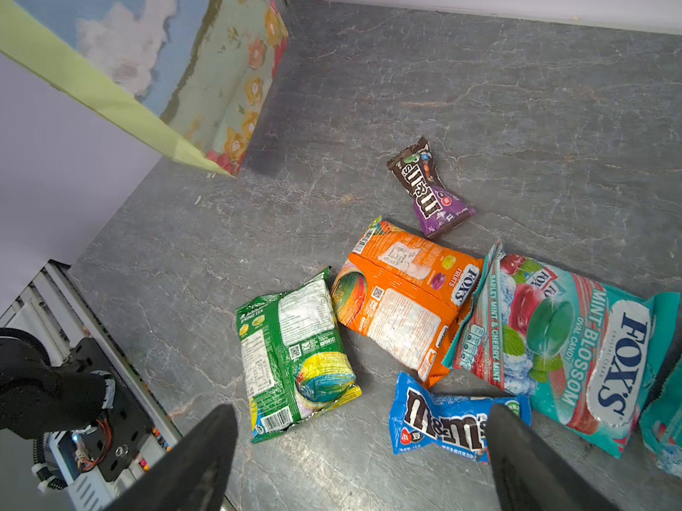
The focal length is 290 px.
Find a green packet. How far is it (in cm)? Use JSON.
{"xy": [298, 371], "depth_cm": 30.1}
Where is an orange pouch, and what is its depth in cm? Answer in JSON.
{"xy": [403, 287], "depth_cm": 30.2}
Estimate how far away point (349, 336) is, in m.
0.336
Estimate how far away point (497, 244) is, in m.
0.305
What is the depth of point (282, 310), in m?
0.330
